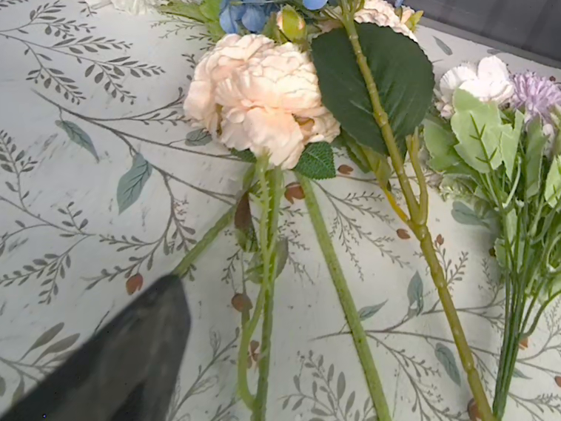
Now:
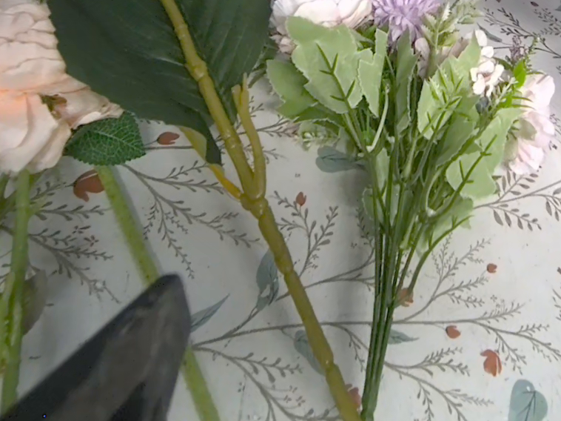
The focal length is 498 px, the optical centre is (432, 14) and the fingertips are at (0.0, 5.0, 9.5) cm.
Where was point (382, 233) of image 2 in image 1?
[510, 278]
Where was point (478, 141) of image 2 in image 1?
out of view
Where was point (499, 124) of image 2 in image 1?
out of view
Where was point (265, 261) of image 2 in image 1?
[414, 281]
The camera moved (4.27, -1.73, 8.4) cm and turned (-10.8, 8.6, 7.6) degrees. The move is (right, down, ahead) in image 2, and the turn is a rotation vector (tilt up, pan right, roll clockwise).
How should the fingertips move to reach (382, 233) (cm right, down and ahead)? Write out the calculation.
In image 1: (510, 278)
Lens distortion: small
Without the rotation = (510, 278) rotated by (10.8, -8.6, -7.6) degrees = (457, 158)
Shift in x = 457 - 382 = 75 px
Pixels from centre = 457 - 432 = 25 px
Depth = (focal length * move right - pixels from centre * move ahead) / shift = (498 * 4.27 - 25 * 8.4) / 75 = (2126.46 - 210) / 75 = 1916.46 / 75 = 25.6 cm
Right of the camera ≈ -2.6 cm
Down from the camera ≈ 10.6 cm
Offset = (right, down, depth) - fingertips = (-2.6, 10.6, 25.6) - (0.0, 5.0, 9.5) = (-2.6, 5.6, 16.1) cm
Between the fingers? no
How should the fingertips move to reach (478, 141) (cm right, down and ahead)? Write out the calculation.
In image 1: out of view, so can't triangulate
Depth by eye ≈ 28.3 cm
Right of the camera ≈ 2.6 cm
Down from the camera ≈ 6.8 cm
Offset = (right, down, depth) - fingertips = (2.6, 6.8, 28.3) - (0.0, 5.0, 9.5) = (2.6, 1.8, 18.8) cm
Between the fingers? no
